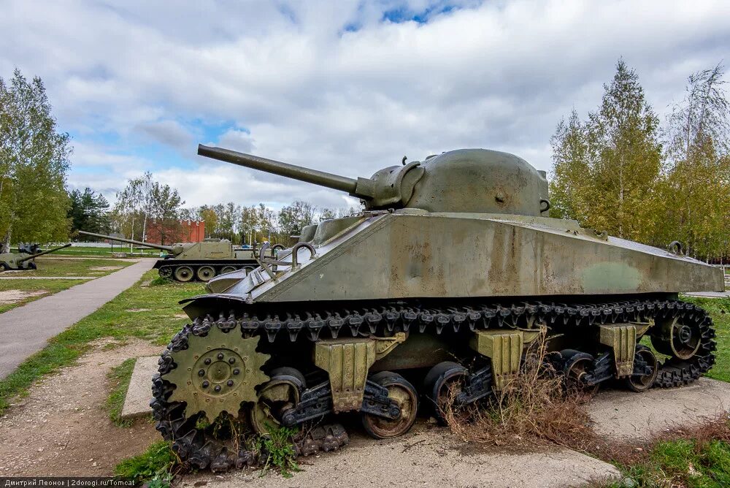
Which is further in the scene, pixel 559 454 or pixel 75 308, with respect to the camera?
pixel 75 308

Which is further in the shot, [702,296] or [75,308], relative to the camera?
[702,296]

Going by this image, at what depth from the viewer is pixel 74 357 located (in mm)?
7867

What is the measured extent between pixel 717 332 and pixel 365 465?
987 cm

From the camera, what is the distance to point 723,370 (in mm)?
7266

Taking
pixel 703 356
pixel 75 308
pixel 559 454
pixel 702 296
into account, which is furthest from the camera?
pixel 702 296

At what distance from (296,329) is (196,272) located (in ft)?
65.9

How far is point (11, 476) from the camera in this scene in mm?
3936

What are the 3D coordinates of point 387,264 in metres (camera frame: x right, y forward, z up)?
(0.22, 4.42, -0.19)

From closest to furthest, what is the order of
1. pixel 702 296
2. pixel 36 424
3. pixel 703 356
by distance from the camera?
pixel 36 424, pixel 703 356, pixel 702 296

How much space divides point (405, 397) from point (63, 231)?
117 feet

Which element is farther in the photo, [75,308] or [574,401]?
[75,308]

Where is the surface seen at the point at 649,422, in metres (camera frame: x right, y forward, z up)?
(3.16, 5.05, -1.98)

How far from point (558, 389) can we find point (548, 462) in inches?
60.1

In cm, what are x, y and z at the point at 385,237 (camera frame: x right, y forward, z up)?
(20, 441, 7)

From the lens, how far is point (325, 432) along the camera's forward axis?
4375 millimetres

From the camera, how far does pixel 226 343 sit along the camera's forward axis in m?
3.90

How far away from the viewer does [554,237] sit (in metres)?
4.97

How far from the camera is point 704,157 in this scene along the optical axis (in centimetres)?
1814

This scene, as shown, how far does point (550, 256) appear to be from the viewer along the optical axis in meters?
4.98

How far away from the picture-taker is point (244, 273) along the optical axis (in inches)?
250

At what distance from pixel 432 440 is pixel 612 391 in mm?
3062

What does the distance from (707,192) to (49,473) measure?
20618 mm
